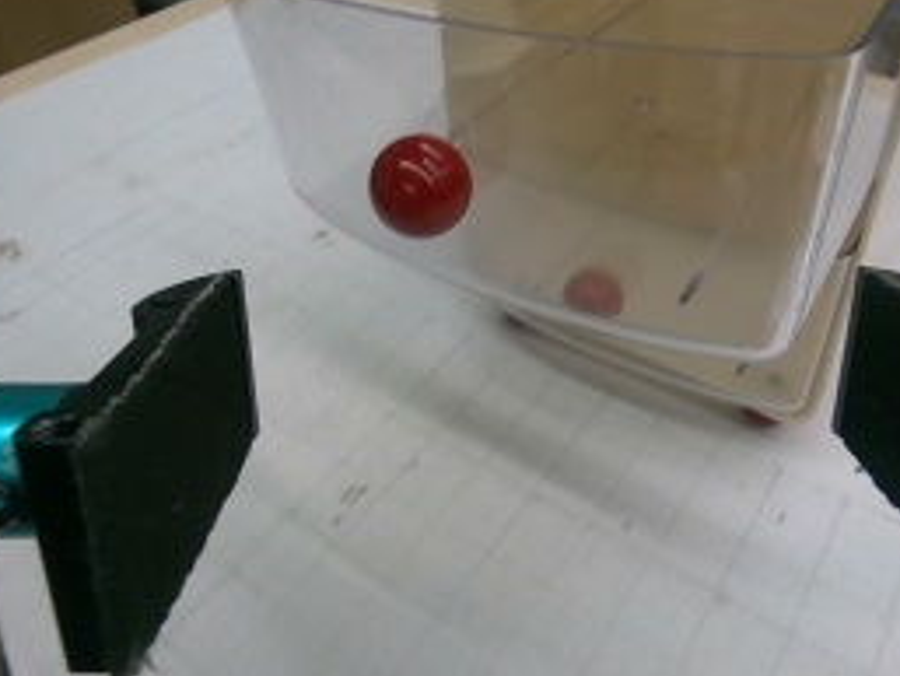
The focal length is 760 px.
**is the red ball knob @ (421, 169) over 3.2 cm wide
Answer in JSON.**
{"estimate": false}

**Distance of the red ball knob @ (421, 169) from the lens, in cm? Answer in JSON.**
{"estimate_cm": 12}

